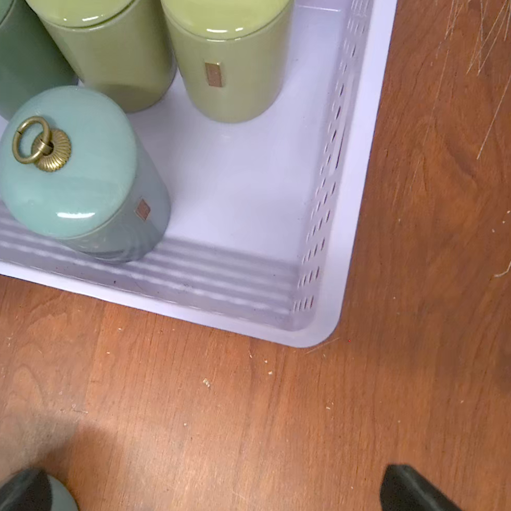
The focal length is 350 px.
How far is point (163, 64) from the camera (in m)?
0.250
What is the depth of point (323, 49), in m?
0.266
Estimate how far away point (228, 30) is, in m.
0.185
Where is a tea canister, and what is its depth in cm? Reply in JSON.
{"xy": [229, 23], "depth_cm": 18.4}
